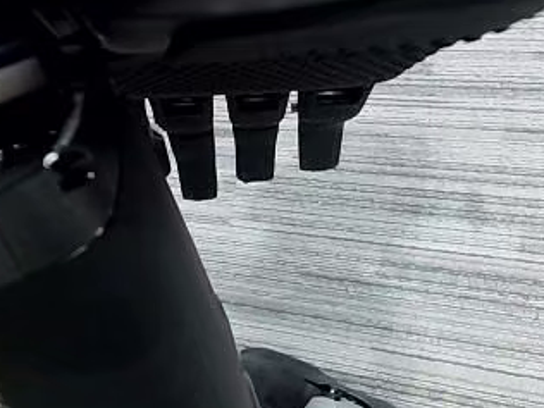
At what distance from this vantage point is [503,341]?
572mm

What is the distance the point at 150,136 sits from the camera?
0.231ft

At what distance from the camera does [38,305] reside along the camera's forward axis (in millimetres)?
58

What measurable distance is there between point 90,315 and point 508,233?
23.69 inches

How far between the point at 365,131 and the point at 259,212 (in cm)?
15.6

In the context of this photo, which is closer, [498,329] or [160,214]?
[160,214]

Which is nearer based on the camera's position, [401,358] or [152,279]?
[152,279]

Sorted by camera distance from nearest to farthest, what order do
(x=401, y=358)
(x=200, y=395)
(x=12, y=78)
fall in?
1. (x=12, y=78)
2. (x=200, y=395)
3. (x=401, y=358)

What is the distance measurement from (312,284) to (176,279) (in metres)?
0.533

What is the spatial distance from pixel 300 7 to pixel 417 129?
605mm

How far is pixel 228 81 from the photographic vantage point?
6.8cm

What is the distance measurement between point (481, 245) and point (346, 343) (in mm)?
177

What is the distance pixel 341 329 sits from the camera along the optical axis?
0.580 m

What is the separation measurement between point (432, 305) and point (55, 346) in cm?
56.8

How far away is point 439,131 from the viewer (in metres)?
0.628

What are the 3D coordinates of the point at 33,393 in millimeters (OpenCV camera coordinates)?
(-31, 25, 65)

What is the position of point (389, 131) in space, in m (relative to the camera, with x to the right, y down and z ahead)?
(0.132, -0.084, 0.633)

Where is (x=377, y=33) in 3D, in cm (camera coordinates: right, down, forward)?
(1.1, -1.8, 5.7)

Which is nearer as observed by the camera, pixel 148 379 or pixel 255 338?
pixel 148 379

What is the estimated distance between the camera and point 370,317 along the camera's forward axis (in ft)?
1.917

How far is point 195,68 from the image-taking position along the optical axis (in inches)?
2.39

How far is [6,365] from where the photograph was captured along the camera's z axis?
0.062 metres

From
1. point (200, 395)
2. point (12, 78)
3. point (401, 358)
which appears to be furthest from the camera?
point (401, 358)
